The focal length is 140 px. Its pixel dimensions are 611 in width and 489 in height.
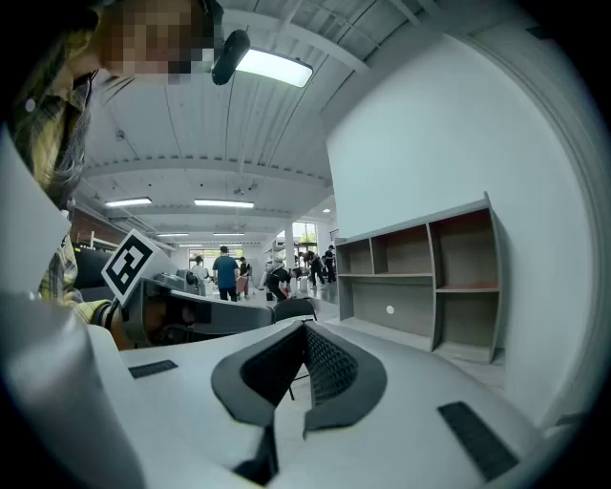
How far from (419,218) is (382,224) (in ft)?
0.795

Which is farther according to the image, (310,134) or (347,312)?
(310,134)

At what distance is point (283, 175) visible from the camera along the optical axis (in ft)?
8.026

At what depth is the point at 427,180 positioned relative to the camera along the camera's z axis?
0.554 m

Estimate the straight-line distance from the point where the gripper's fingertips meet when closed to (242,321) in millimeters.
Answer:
56

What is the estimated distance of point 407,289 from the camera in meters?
0.664

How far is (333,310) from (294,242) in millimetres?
2242

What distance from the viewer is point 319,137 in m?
1.748

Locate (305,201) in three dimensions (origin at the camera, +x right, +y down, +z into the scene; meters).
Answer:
(0.010, -1.221, 3.756)

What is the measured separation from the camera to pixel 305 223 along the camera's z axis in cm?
429.9

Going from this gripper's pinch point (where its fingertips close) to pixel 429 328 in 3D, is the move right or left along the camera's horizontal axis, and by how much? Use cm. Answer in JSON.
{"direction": "right", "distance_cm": 62.0}

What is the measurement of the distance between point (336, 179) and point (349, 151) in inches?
10.30

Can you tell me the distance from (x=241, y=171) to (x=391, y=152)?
205.5cm

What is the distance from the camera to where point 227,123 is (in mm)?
1314

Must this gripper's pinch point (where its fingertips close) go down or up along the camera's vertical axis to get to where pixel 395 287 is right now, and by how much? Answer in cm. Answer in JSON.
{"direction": "down", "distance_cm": 17.3}

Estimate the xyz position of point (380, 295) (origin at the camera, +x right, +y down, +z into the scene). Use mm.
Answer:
(469, 302, 819)

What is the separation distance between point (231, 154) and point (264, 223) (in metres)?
2.807

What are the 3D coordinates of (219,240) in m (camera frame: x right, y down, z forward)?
(-2.904, -0.244, 4.409)

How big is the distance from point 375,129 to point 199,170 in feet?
7.944

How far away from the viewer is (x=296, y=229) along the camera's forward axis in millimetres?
4277

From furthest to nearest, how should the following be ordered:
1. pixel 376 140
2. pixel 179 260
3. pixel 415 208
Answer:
pixel 179 260
pixel 376 140
pixel 415 208

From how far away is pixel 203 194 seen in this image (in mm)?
2731

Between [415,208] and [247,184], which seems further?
[247,184]

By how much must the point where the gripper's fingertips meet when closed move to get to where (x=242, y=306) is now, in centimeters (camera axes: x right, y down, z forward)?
(-5.2, 0.2, 1.6)

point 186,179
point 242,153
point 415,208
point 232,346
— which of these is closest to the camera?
point 232,346

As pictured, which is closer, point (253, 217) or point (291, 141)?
point (291, 141)

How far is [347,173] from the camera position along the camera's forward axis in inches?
42.37
